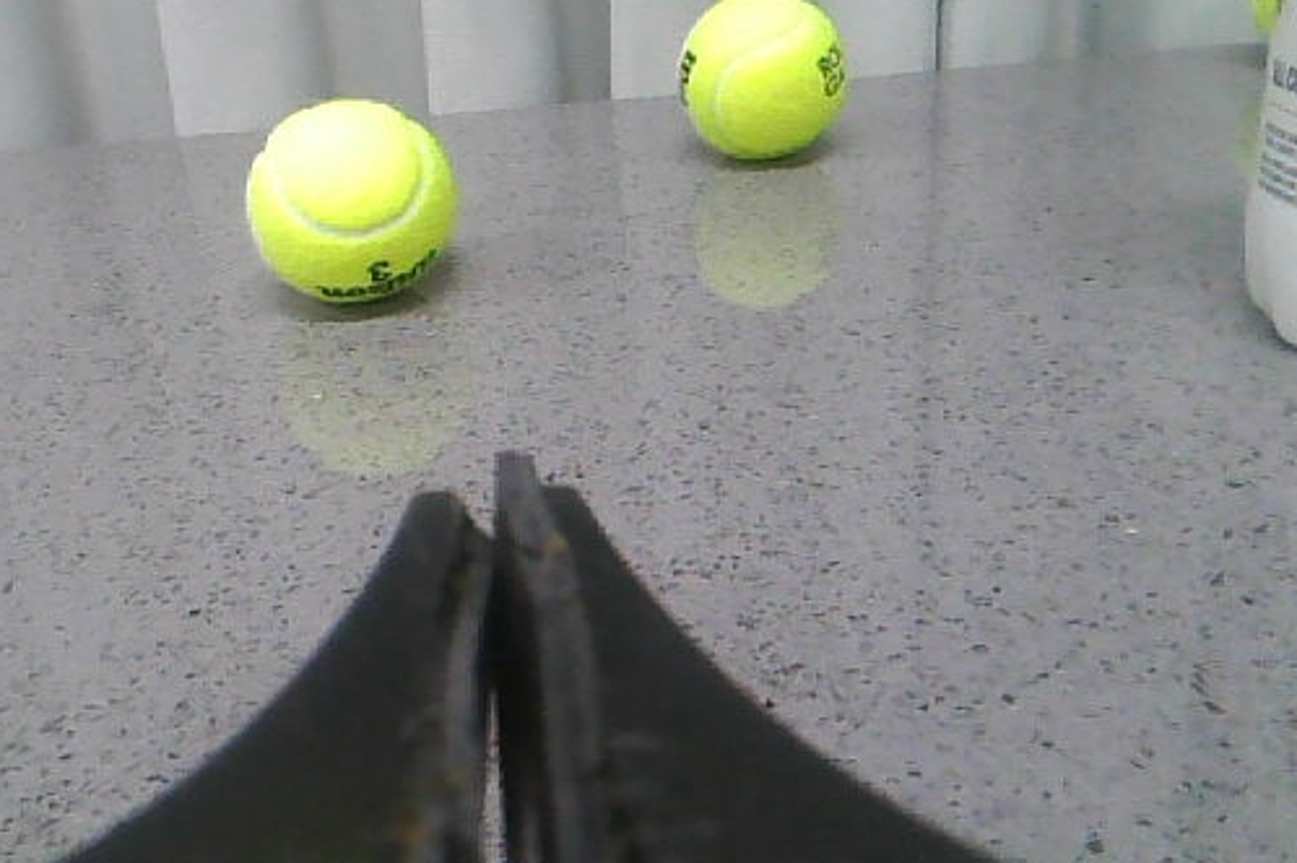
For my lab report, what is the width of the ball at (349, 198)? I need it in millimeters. 69 mm
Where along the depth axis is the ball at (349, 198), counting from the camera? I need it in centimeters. I'd say 40.3 cm.
